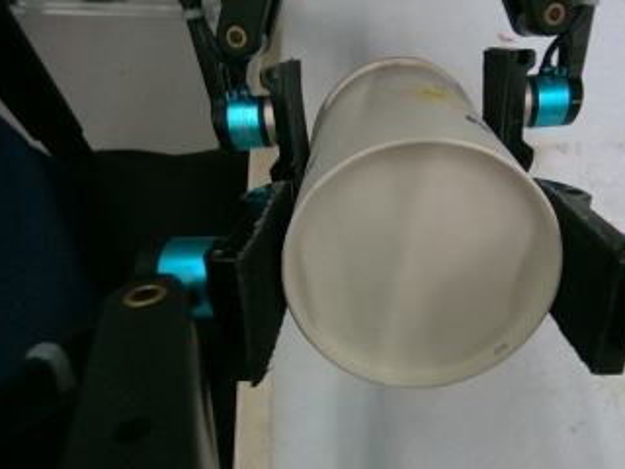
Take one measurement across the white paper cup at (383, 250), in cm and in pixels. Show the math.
Real size ≈ 5.1 cm
Opposite edges: (295, 319), (508, 154)
Apparent size = √((508 − 295)² + (319 − 154)²) = 269 px
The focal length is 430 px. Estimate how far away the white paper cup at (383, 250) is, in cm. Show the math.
Distance from the camera = focal length × real size / apparent size = 430 × 5.1 / 269 = 8.2 cm
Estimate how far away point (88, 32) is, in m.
1.160
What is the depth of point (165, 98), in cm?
105.9
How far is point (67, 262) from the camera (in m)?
0.264
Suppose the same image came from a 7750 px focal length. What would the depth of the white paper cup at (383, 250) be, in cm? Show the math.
Distance from the camera = focal length × real size / apparent size = 7750 × 5.1 / 269 = 146.9 cm
